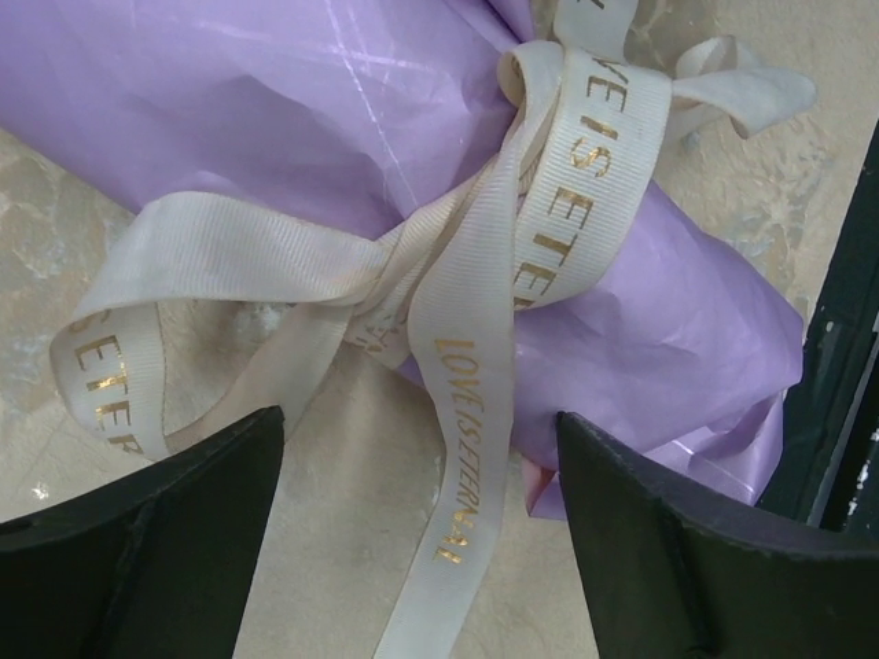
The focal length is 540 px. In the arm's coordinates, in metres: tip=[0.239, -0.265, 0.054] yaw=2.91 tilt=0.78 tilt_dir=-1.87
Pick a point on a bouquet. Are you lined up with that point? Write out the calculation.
Bouquet: at (422, 177)
Going straight down, the gripper lands at: (415, 395)
Offset right in the picture: about -0.001 m
Offset up in the picture: about 0.060 m
Picture right, in the arm's axes = (cos(yaw), sin(yaw)) = (cos(2.91), sin(2.91)) = (-0.973, 0.230)
Picture up, in the arm's axes = (-sin(yaw), cos(yaw)) = (-0.230, -0.973)
Move = offset right * picture right + offset up * picture up = -0.001 * (-0.973, 0.230) + 0.060 * (-0.230, -0.973) = (-0.013, -0.059) m
Target = tip + move = (0.239, -0.265) + (-0.013, -0.059) = (0.226, -0.324) m
Distance to move = sqrt((-0.013)^2 + (-0.059)^2) = 0.060 m
Lined up (within 0.02 m)? 0.060 >= 0.02, so no
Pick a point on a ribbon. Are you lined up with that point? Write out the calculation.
Ribbon: at (523, 236)
Going straight down, the gripper lands at: (415, 395)
Offset right in the picture: about 0.021 m
Offset up in the picture: about 0.047 m
Picture right, in the arm's axes = (cos(yaw), sin(yaw)) = (cos(2.91), sin(2.91)) = (-0.973, 0.230)
Picture up, in the arm's axes = (-sin(yaw), cos(yaw)) = (-0.230, -0.973)
Move = offset right * picture right + offset up * picture up = 0.021 * (-0.973, 0.230) + 0.047 * (-0.230, -0.973) = (-0.031, -0.041) m
Target = tip + move = (0.239, -0.265) + (-0.031, -0.041) = (0.208, -0.306) m
Distance to move = sqrt((-0.031)^2 + (-0.041)^2) = 0.051 m
Lined up (within 0.02 m)? 0.051 >= 0.02, so no
